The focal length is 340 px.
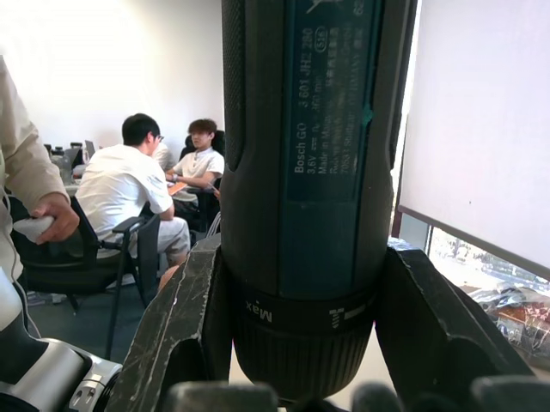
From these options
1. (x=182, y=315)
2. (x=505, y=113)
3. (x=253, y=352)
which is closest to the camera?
(x=182, y=315)

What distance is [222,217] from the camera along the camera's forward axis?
0.076m

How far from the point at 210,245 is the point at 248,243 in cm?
1.7

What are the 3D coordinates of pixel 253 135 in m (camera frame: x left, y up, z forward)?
(0.004, 0.012, 0.062)

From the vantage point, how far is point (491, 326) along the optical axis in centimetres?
6.0

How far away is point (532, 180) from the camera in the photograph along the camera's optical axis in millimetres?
872

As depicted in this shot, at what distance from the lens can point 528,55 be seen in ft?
2.793

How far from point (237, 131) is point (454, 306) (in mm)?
52

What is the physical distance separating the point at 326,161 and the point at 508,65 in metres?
1.111

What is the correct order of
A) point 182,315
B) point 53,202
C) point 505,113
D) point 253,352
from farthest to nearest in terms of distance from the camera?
point 505,113, point 53,202, point 253,352, point 182,315

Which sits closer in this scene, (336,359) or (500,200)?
(336,359)

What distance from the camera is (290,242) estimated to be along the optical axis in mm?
66

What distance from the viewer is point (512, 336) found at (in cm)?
54.5

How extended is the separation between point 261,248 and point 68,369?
0.287m

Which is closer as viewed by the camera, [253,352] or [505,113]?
[253,352]

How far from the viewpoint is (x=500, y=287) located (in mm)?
619

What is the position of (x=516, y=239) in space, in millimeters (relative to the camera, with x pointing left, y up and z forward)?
(-633, -98, 881)

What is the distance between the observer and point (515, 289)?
59.2cm

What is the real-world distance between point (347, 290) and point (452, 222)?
1.215 meters

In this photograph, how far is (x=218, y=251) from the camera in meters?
0.081

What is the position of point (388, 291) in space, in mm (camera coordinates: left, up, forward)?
(-26, -20, 78)

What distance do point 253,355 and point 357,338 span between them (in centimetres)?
2.5

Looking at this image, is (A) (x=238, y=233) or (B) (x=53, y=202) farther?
(B) (x=53, y=202)
